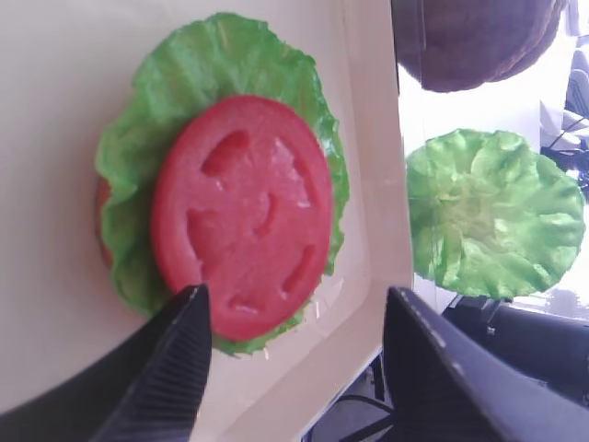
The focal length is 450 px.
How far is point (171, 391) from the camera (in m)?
0.088
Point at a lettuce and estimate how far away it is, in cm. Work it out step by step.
Location: (498, 226)
Edge pixels: (493, 133), (499, 298)
Apparent span = sqrt((499 - 493)**2 + (298 - 133)**2) = 165 px
Physical span ~ 11.3 cm
Depth = focal length * physical span / apparent span = 450 * 11.3 / 165 = 30.8 cm
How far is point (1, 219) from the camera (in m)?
0.123
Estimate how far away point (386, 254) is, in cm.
27.6
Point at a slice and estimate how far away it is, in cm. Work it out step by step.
Location: (242, 209)
Edge pixels: (234, 340), (249, 95)
Apparent span = sqrt((249 - 234)**2 + (340 - 95)**2) = 245 px
Physical span ~ 8.1 cm
Depth = focal length * physical span / apparent span = 450 * 8.1 / 245 = 14.9 cm
